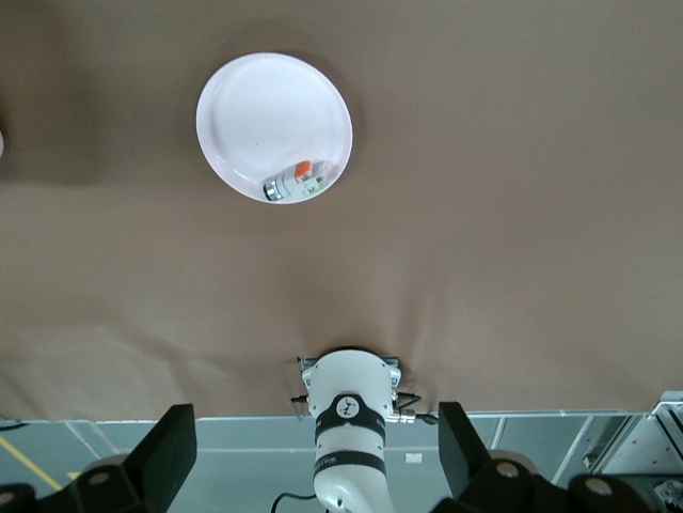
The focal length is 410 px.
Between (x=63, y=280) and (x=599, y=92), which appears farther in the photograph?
(x=63, y=280)

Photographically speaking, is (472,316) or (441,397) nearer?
(472,316)

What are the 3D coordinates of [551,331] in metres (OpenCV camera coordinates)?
(0.359, 0.127, 0.710)

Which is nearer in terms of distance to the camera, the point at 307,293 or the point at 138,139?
the point at 138,139

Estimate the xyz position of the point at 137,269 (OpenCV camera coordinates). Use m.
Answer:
(-0.327, 0.018, 0.650)

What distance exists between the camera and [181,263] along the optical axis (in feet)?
2.097

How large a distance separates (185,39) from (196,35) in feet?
0.045

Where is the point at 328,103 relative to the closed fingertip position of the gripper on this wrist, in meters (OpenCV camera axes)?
(-0.007, -0.237, 0.309)

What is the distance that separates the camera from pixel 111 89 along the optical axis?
1.564 feet

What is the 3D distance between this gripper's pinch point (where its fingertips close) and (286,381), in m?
0.695

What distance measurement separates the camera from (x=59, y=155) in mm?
531

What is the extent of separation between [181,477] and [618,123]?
56.3 cm

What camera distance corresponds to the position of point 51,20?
434 millimetres

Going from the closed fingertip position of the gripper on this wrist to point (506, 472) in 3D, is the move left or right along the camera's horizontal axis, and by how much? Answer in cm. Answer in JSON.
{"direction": "right", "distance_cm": 5.1}

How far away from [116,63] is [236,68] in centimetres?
13.7

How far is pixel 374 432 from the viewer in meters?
0.657

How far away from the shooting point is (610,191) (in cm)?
53.9

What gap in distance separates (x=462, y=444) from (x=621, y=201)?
561 mm

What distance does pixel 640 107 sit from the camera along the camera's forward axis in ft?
1.545

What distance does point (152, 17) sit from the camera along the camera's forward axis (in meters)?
0.430

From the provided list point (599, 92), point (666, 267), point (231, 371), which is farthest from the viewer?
point (231, 371)

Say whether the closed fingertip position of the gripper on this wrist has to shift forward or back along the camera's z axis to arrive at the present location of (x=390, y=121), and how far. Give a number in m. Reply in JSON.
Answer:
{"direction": "forward", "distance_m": 0.327}

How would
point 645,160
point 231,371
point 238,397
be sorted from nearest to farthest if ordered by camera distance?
point 645,160 → point 231,371 → point 238,397

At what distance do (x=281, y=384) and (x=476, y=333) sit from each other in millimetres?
394

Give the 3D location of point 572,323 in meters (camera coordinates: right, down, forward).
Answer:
(0.388, 0.110, 0.695)

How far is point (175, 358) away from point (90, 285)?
0.209 m

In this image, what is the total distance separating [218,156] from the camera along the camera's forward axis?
0.515 meters
